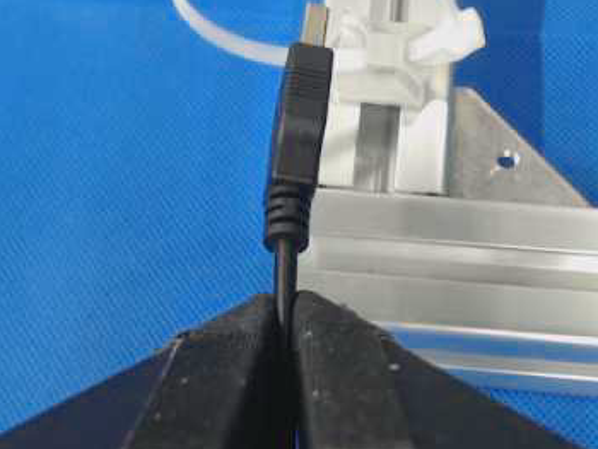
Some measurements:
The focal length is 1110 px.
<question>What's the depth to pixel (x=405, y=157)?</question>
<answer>22.4cm</answer>
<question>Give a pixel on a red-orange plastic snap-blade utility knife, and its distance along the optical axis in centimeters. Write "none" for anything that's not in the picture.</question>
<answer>none</answer>
